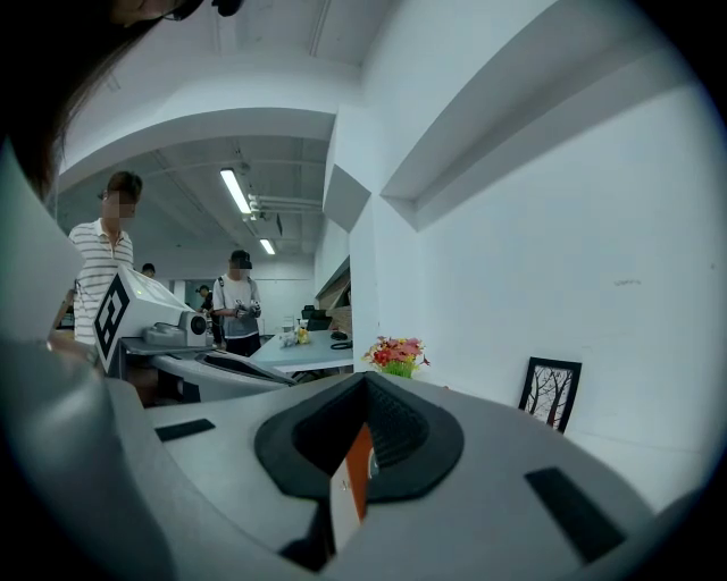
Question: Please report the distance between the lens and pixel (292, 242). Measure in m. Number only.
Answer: 4.47

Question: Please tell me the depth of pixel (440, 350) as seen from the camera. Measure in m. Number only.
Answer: 0.55

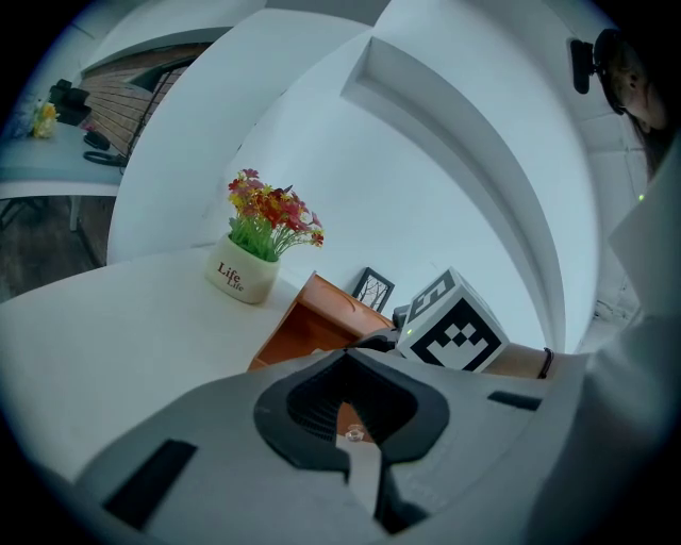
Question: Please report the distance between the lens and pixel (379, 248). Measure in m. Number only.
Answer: 0.48

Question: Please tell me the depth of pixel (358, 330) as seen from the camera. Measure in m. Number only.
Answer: 0.24

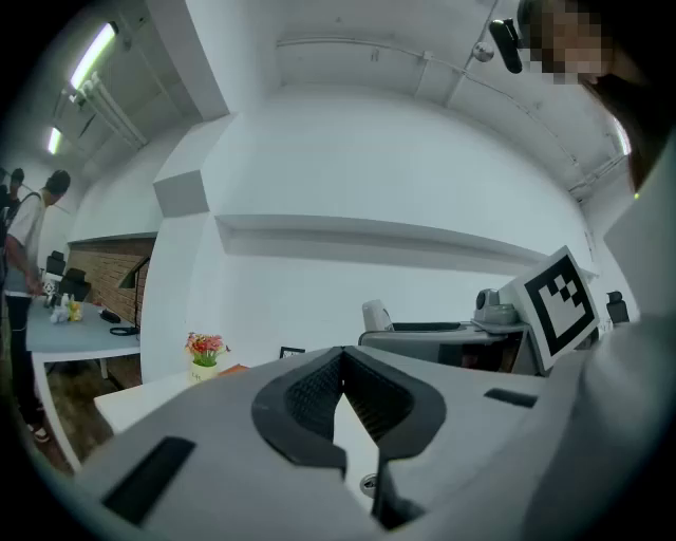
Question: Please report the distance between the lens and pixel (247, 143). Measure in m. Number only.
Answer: 0.75

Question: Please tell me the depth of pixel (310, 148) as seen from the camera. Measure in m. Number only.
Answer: 0.73

